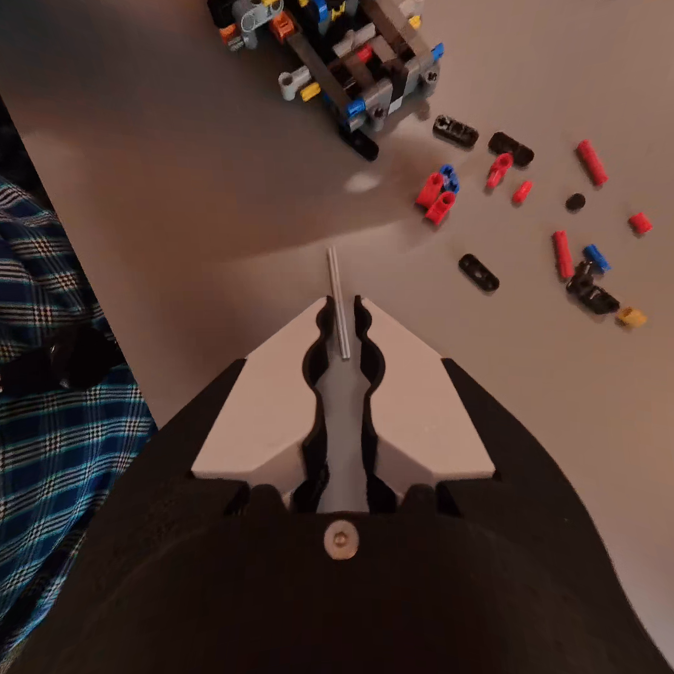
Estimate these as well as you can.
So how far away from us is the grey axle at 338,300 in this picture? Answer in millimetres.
153 millimetres
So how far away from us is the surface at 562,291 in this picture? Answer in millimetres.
152 millimetres
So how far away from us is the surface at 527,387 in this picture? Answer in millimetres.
152 millimetres
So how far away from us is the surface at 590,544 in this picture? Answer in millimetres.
52 millimetres
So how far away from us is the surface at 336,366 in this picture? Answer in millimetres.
155 millimetres
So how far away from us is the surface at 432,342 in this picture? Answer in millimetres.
154 millimetres
